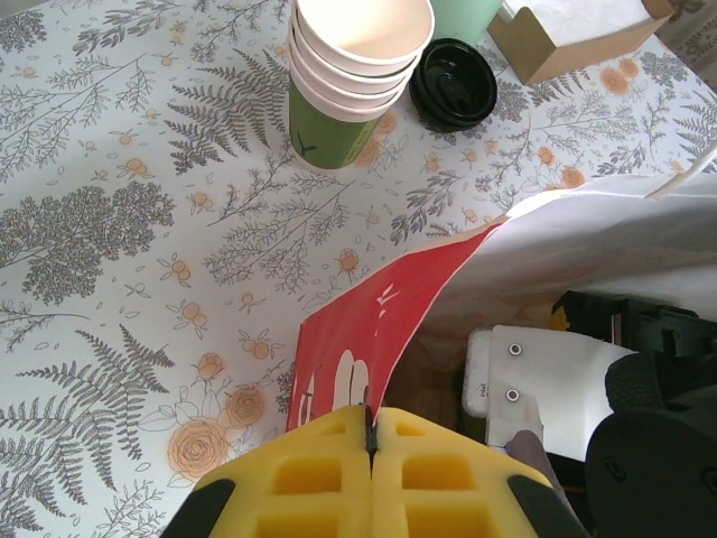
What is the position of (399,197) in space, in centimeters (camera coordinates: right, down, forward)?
(3.5, -6.8, 41.2)

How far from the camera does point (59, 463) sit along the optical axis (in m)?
0.284

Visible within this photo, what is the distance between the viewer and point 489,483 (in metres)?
0.062

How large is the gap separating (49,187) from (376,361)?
1.163ft

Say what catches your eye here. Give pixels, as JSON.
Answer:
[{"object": "red bag", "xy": [359, 336]}]

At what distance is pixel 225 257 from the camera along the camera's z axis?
35.3 cm

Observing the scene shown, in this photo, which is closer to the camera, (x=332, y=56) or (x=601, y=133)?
(x=332, y=56)

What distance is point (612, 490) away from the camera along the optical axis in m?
0.113

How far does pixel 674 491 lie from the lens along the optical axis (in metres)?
0.095

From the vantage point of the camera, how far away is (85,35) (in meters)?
0.383

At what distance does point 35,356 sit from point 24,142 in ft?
0.561

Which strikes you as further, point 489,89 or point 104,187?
point 489,89

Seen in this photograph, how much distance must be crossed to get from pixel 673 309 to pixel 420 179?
263mm

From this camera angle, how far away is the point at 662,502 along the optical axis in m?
0.098

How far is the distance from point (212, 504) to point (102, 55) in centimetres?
44.3

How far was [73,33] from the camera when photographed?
0.381m

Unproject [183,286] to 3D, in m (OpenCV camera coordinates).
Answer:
(-0.139, 0.013, 0.338)
